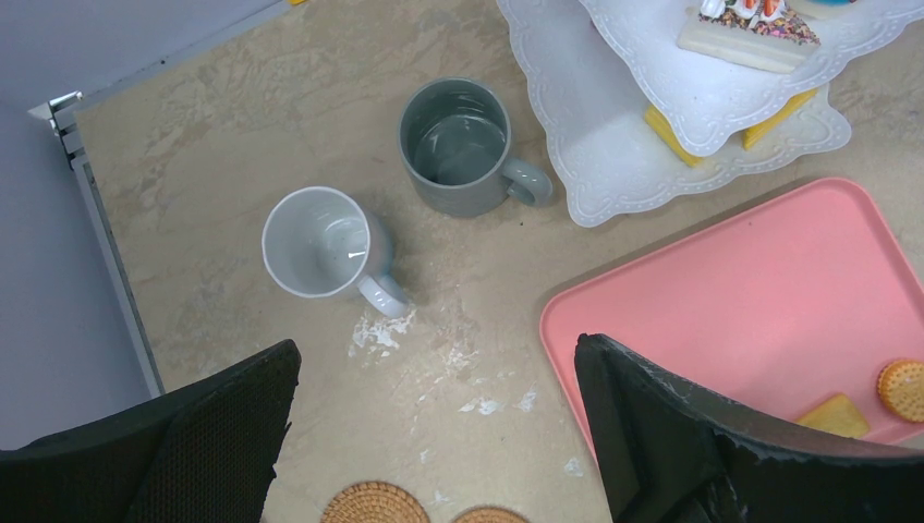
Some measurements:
1. Is the white mug at (x=328, y=253)'s pixel column index in the image higher than the grey mug at (x=473, y=193)'s?
no
2. Swiping on a touchscreen showing this image from the grey mug at (x=473, y=193) straight over to the yellow pastry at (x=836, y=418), would the swipe go right or left?
right
3. Which direction, right or left, in the image should the yellow pastry be carried to place it onto the white mug at (x=328, y=253)?
left
